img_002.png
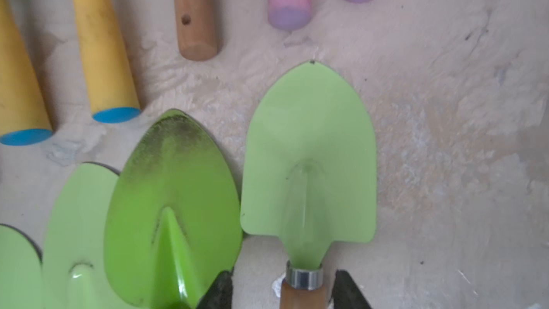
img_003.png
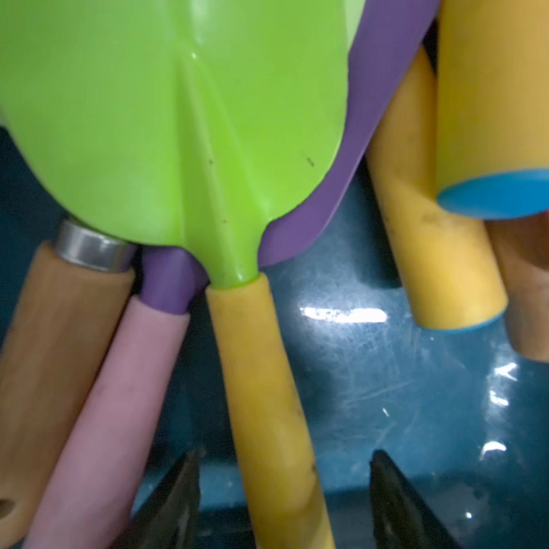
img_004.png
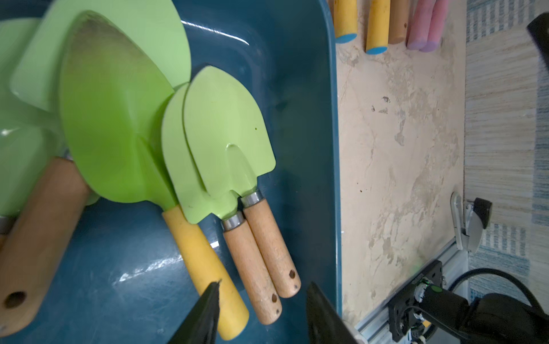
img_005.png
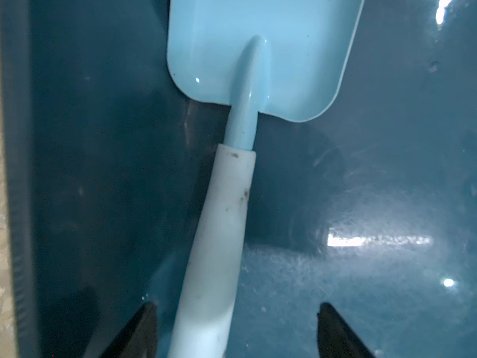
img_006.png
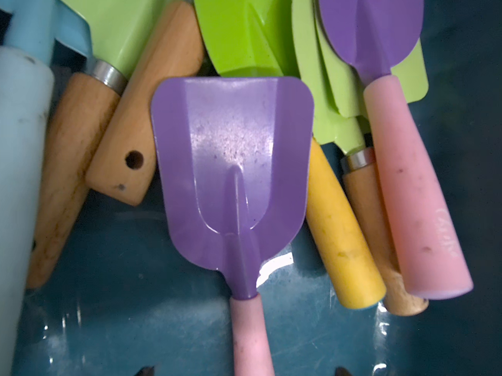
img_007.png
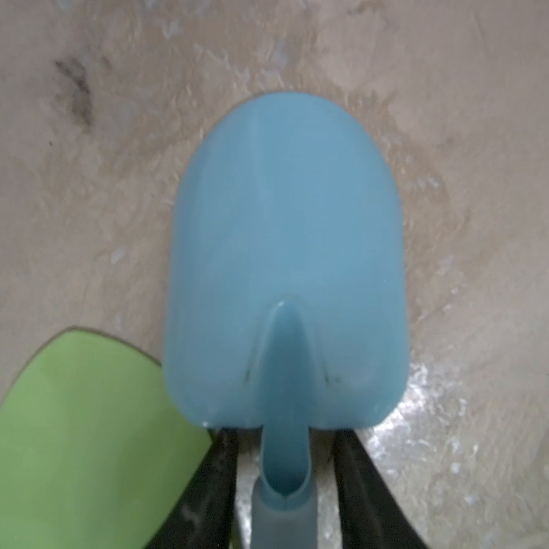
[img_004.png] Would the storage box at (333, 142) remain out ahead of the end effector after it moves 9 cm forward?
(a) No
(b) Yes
a

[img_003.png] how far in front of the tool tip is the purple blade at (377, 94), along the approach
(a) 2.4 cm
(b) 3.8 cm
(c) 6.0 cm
a

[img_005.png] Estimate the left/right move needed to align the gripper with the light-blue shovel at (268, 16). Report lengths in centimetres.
Right: 1.0 cm

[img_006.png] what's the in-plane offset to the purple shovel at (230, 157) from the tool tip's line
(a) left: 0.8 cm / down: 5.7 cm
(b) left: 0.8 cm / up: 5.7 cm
b

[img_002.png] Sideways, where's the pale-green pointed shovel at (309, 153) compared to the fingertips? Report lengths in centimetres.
Right: 1.3 cm

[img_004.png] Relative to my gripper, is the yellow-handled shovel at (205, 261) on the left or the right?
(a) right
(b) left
b

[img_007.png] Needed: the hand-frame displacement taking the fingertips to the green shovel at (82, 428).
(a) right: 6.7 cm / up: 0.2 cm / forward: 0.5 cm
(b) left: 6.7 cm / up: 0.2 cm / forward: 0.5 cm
b

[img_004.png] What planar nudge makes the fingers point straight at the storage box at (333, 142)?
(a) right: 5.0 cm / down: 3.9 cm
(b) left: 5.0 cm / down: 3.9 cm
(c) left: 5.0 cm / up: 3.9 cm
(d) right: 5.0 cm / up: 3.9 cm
d

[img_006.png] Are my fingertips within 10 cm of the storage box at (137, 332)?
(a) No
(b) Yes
b

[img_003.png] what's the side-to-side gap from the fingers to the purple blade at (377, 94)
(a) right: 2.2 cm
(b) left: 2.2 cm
a

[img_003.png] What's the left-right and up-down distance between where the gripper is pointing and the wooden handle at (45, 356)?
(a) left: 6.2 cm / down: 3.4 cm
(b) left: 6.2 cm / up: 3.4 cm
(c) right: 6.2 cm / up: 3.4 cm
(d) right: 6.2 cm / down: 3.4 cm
b

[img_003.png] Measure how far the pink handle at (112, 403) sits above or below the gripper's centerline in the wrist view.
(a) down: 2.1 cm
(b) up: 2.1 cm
b

